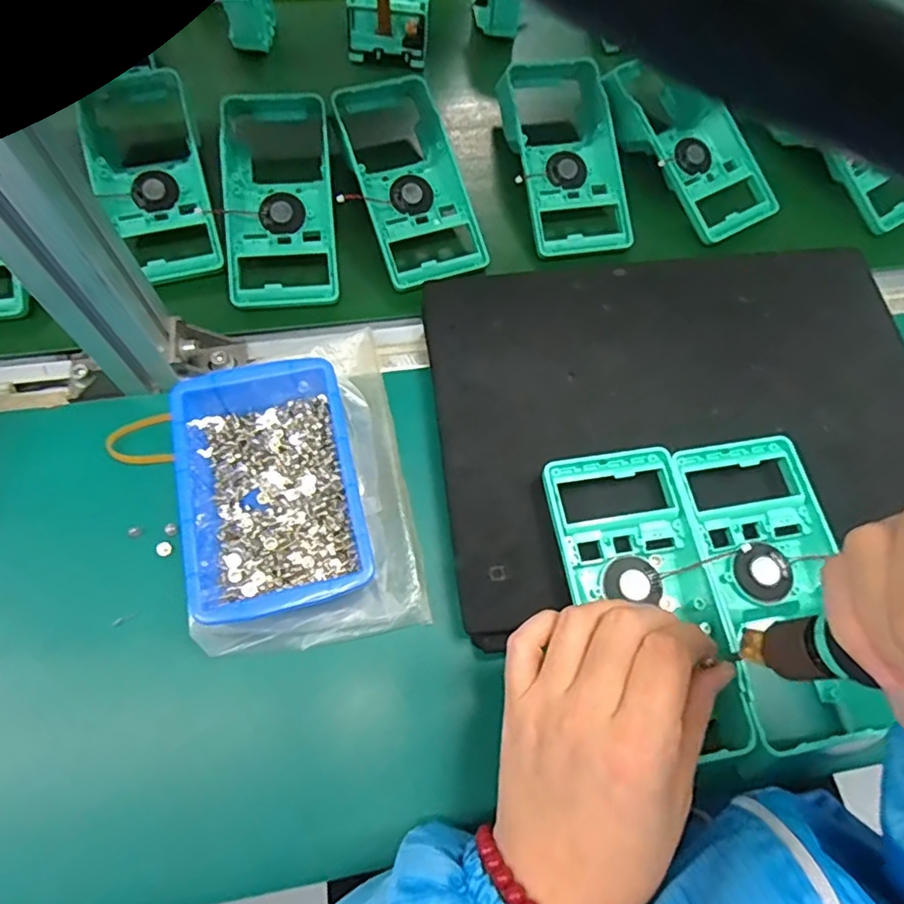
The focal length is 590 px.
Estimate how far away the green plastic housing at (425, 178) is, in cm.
48.3
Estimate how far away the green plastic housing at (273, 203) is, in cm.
46.6
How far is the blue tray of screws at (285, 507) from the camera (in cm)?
35.7
